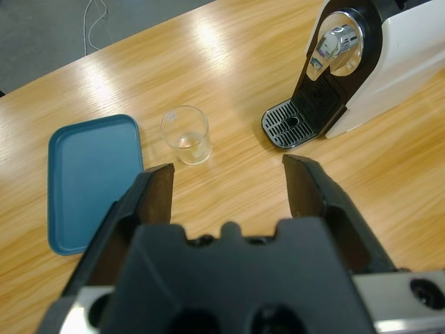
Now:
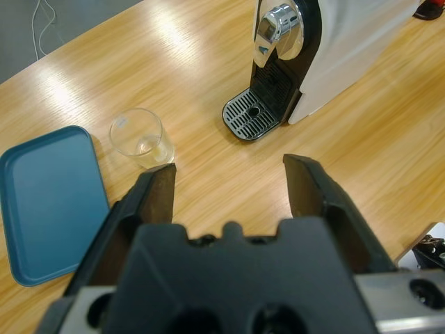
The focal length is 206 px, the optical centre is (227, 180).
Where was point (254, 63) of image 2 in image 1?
[305, 76]
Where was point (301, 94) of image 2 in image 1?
[346, 109]
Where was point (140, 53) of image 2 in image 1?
[191, 56]
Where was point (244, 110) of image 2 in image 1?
[283, 119]
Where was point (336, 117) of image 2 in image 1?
[373, 137]
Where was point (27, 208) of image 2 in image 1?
[71, 183]
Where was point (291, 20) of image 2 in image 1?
[351, 40]
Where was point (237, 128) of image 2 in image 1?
[274, 135]
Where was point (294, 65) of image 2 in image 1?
[344, 81]
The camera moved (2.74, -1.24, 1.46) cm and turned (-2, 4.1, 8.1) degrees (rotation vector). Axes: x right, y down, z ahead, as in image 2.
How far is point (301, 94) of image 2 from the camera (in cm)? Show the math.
Same point in image 1: (346, 109)
Lens distortion: small
Without the rotation = (346, 109) rotated by (2, -4.1, -8.1) degrees = (317, 89)
Parallax in x = 317 - 301 = 16 px
Pixels from centre = 317 - 227 = 90 px
Depth = (focal length · move right - pixels from centre · move ahead) / parallax = (206 · 2.74 - 90 · 1.46) / 16 = (564.44 - 131.4) / 16 = 433.04 / 16 = 27.1 cm
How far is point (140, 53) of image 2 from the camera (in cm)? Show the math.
Same point in image 1: (191, 56)
Lens distortion: small
Without the rotation = (191, 56) rotated by (2, -4.1, -8.1) degrees = (156, 51)
Parallax in x = 156 - 140 = 16 px
Pixels from centre = 156 - 227 = -71 px
Depth = (focal length · move right - pixels from centre · move ahead) / parallax = (206 · 2.74 - (-71) · 1.46) / 16 = (564.44 - (-103.66)) / 16 = 668.1 / 16 = 41.8 cm
